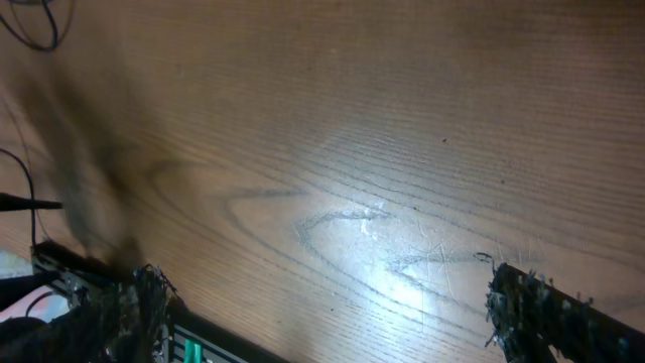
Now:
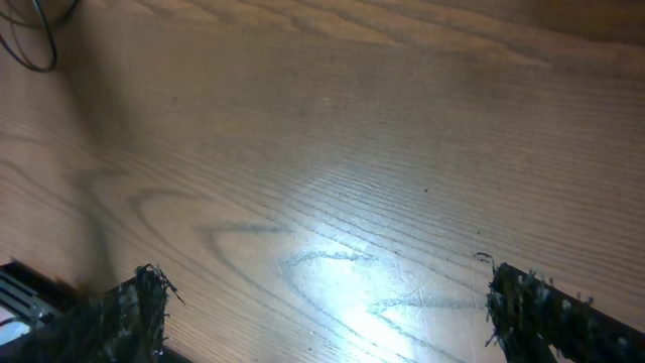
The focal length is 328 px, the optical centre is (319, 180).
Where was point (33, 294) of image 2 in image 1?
[66, 270]
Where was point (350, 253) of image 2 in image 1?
[367, 212]
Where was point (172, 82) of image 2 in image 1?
[174, 48]
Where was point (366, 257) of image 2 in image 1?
[384, 215]
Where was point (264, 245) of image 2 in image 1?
[280, 210]
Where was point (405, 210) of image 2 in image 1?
[423, 163]
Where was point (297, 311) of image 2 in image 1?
[317, 273]
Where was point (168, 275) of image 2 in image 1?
[189, 245]
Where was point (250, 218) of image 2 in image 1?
[263, 183]
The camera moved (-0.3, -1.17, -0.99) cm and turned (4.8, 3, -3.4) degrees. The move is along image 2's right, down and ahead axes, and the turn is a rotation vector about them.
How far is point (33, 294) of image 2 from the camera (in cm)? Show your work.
Match in image 1: (66, 270)
Lens distortion: small
Without the rotation = (66, 270) rotated by (-4.8, -3, 3.4) degrees = (24, 288)
Shift in x = 24 - 33 = -9 px, too small to triangulate
Depth ~ 44.6 cm
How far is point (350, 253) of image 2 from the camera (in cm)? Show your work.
Match in image 1: (367, 212)
Lens distortion: small
Without the rotation = (367, 212) rotated by (-4.8, -3, 3.4) degrees = (347, 242)
Shift in y = 242 - 253 = -11 px
Pixels from centre = 242 - 180 = 62 px
Depth = (focal length * move down - pixels from centre * move ahead) / shift = (328 * (-1.17) - 62 * (-0.99)) / (-11) = (-383.76 - (-61.38)) / (-11) = -322.38 / (-11) = 29.3 cm
